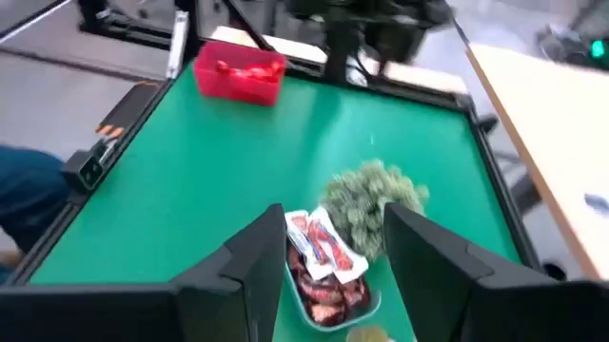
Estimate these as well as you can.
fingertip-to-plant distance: 12.1 in.
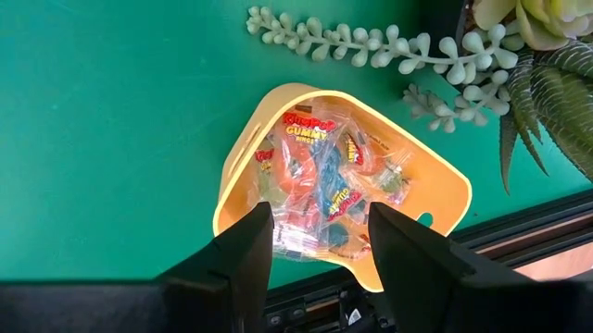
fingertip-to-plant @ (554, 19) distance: 5.1 in.
